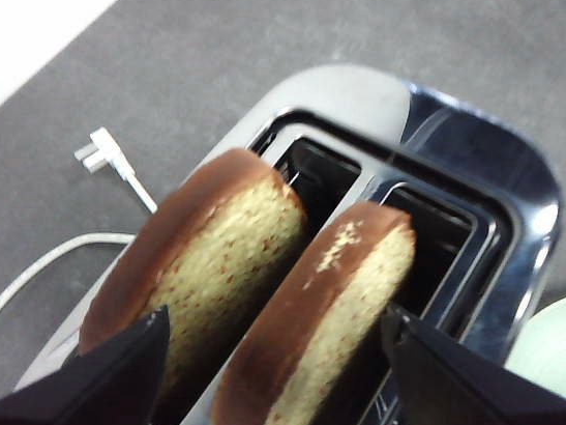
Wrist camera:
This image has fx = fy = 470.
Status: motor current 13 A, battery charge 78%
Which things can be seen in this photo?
Toaster, two bread slices, white plug and cord, dark gripper fingers, pale rounded object

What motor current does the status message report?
13 A

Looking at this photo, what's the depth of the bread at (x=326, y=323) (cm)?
Approx. 14.6cm

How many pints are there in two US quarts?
There are four pints in two US quarts.

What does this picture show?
Two slices of bread sit in the slots of a shiny toaster on a dark grey surface, with a white plug and cord beside it.

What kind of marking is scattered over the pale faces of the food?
Small brown specks

